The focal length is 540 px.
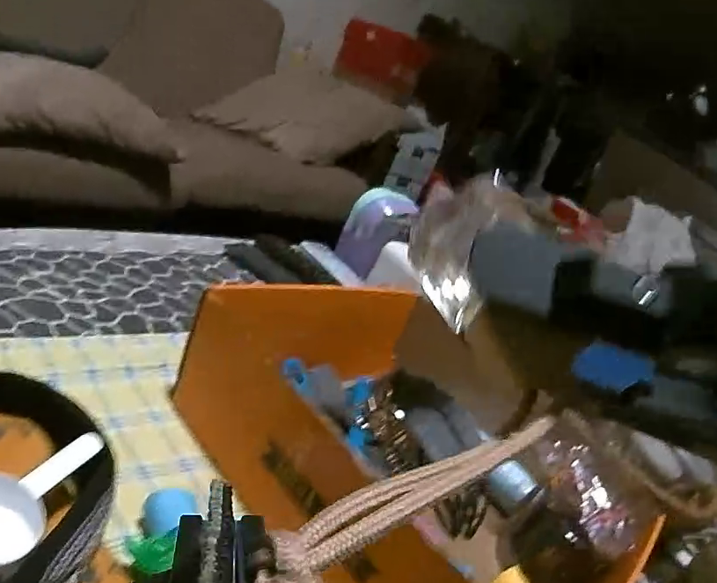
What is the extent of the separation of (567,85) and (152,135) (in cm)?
288.5

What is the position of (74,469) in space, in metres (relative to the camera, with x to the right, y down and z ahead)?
(-0.126, 0.078, 0.210)

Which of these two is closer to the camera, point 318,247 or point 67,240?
point 67,240

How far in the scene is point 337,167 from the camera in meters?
1.557

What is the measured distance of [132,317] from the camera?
44.0 centimetres

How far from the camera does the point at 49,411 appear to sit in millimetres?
249

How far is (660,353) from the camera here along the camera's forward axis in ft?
0.340

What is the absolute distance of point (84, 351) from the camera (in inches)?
14.24

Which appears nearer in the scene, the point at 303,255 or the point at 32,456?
the point at 32,456

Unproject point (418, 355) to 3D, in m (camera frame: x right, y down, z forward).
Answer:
(0.057, 0.058, 0.507)

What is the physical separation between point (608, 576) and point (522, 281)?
31.1cm

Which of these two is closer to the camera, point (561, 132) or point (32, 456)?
point (32, 456)

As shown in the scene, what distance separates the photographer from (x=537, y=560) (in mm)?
339

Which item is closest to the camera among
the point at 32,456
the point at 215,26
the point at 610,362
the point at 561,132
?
the point at 610,362

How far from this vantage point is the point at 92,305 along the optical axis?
0.431 meters

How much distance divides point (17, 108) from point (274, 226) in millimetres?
726

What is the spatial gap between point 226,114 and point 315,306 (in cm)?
136.4

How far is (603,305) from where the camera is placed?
0.104m

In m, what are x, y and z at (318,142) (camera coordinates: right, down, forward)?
(-0.098, -0.421, 1.496)

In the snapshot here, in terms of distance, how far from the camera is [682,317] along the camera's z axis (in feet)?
0.316

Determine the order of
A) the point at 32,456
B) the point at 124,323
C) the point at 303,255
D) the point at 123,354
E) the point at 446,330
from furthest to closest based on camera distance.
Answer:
the point at 303,255 > the point at 446,330 > the point at 124,323 > the point at 123,354 > the point at 32,456

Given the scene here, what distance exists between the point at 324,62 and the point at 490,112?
2.830ft

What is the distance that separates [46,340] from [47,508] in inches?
7.54
